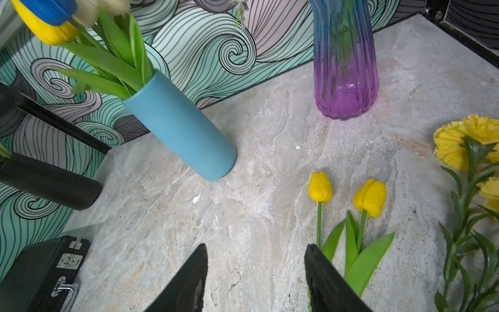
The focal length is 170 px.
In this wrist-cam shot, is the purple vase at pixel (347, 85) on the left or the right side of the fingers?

My answer: right.

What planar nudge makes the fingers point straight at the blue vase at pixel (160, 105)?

I'd say 14.5 centimetres to the left and 3.1 centimetres up.

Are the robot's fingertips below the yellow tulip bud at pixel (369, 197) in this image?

Yes.

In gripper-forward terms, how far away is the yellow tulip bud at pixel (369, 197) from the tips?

Approx. 12.3 centimetres.

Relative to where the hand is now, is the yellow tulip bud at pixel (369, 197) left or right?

From what I can see, right.

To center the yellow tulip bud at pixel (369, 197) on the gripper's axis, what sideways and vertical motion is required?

The sideways and vertical offset from the gripper's axis to the yellow tulip bud at pixel (369, 197) is 15.3 centimetres to the right and 6.5 centimetres down.

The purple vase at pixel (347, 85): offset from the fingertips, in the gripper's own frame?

The fingertips will meet the purple vase at pixel (347, 85) after a gripper-frame move of 15.1 centimetres to the right, 5.4 centimetres up and 24.4 centimetres forward.

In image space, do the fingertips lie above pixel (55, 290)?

Yes.

